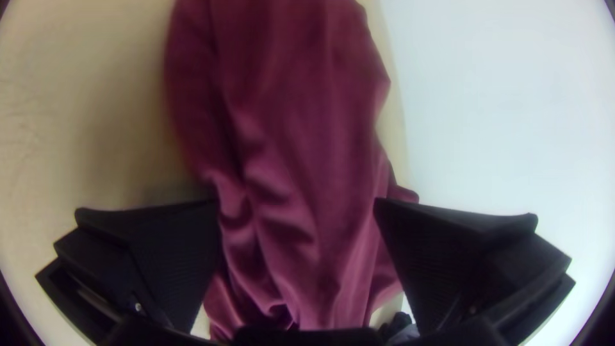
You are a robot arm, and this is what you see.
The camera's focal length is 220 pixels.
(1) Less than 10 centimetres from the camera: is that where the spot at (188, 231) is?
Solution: Yes.
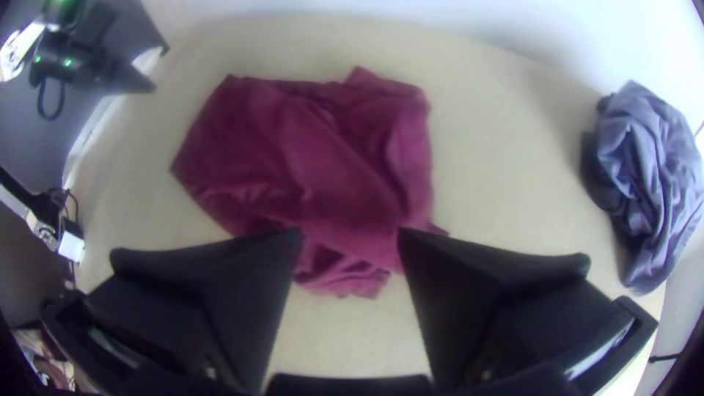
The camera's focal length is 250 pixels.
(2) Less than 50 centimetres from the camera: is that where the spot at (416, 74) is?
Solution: Yes.
